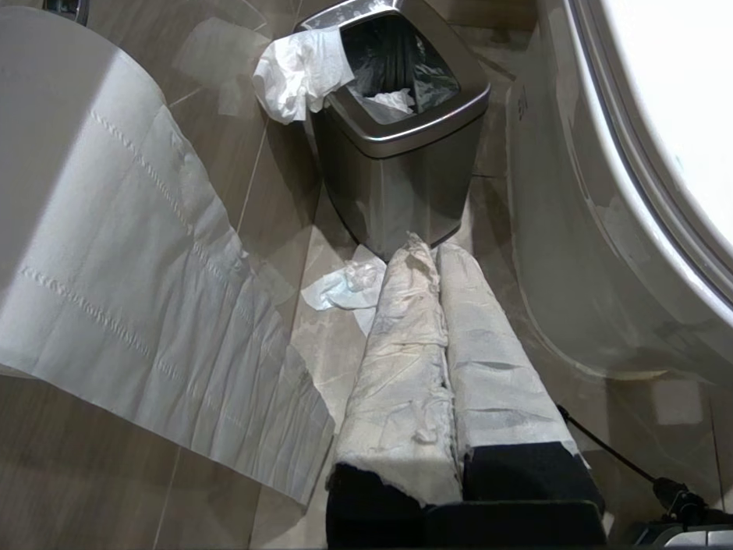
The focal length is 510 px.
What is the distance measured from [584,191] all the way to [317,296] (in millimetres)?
425

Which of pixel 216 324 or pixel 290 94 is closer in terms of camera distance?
pixel 216 324

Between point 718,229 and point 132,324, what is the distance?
0.32m

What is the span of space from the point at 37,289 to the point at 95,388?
0.04 m

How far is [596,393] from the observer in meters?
0.68

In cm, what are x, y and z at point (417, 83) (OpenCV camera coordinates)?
(7.1, -26.1, 69.3)

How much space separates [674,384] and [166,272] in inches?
27.77

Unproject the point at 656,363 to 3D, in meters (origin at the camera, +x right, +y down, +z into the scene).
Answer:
(0.311, 0.095, 0.525)

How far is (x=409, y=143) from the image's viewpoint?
0.57 metres

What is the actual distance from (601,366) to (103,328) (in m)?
0.66

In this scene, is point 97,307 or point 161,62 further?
point 161,62

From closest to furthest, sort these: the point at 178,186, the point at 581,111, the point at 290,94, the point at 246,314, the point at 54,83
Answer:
the point at 54,83 → the point at 178,186 → the point at 246,314 → the point at 581,111 → the point at 290,94

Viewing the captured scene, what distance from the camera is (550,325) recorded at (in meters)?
0.70

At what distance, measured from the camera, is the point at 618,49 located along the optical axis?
14.55 inches

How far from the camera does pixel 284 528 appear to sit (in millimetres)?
629

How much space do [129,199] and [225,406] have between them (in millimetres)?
137

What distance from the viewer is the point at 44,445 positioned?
277mm

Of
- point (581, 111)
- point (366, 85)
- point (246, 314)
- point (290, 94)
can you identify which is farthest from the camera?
point (366, 85)

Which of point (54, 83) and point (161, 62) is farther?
point (161, 62)

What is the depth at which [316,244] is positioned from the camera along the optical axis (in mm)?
795

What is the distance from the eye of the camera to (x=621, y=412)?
2.175 feet

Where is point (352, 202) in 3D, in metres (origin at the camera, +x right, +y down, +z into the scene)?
(-0.019, -0.103, 0.725)

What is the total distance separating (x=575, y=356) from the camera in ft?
2.28
